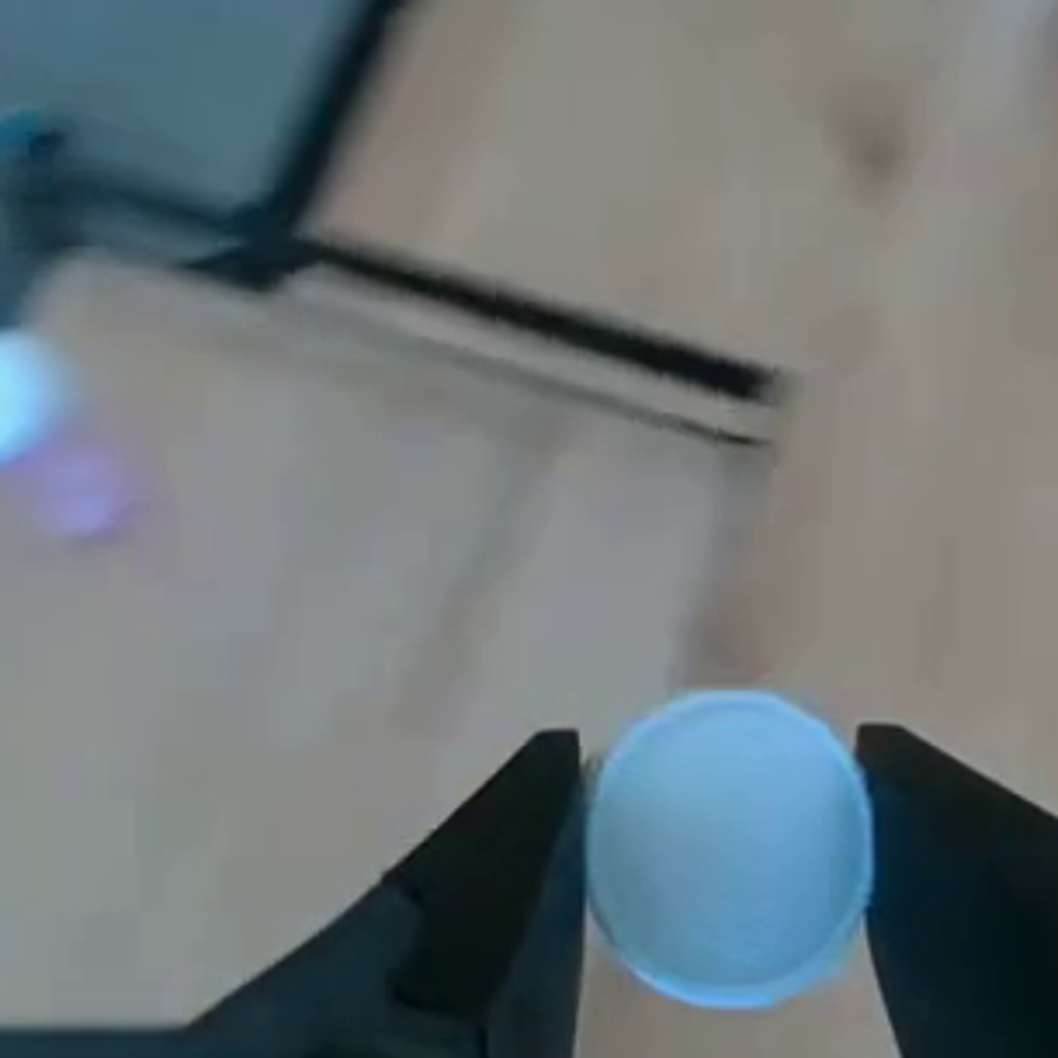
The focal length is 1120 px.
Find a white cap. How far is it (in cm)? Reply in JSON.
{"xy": [726, 830], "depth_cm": 9.2}
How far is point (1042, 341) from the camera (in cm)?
46.7
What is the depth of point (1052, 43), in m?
0.51
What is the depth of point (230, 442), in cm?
29.1
